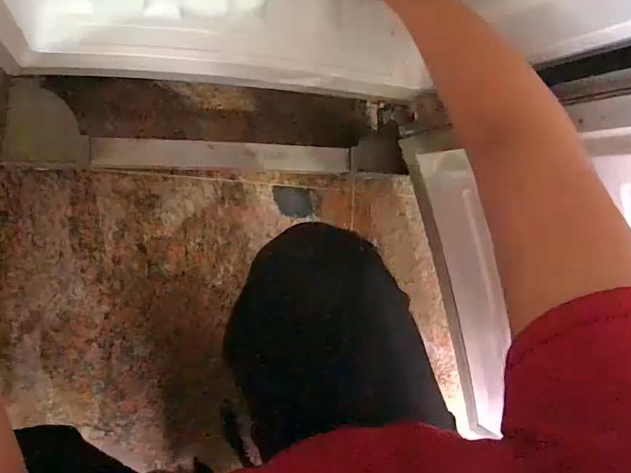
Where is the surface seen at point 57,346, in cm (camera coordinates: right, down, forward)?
(-36.6, 16.9, 56.2)

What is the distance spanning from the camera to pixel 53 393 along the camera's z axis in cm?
56.3

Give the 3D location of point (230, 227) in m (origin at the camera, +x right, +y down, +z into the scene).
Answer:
(-0.121, -0.012, 0.635)

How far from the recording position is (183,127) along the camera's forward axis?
622mm

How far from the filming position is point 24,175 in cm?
51.4

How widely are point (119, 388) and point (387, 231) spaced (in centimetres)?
49.2

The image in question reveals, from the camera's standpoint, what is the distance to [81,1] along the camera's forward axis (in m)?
0.334

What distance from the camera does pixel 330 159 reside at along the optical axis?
1.937 ft

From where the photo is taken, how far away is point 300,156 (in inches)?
22.55

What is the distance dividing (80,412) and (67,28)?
540 mm

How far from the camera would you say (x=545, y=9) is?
0.296m

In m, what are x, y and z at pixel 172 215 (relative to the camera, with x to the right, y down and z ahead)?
(-0.197, -0.028, 0.602)

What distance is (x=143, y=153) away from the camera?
1.595 ft

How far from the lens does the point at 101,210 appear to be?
1.848 ft

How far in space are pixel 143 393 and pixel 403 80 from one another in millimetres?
560
